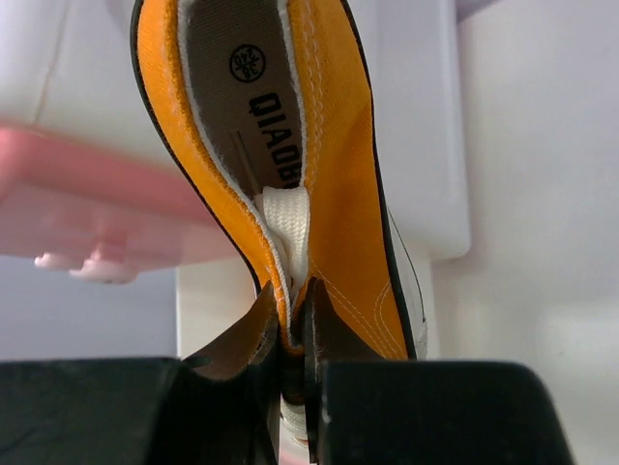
extra depth of pixel [14, 266] over pixel [561, 323] - 36.0 cm
distance camera to pixel [159, 149] - 18.4 cm
pixel [37, 309] z distance from camera - 77.4 cm
pixel [191, 145] depth from viewpoint - 10.6 cm
farther from camera (pixel [36, 190] vs pixel [250, 55]) - Pixel [36, 190]
pixel [191, 145] to pixel [250, 55] dist - 3.4 cm
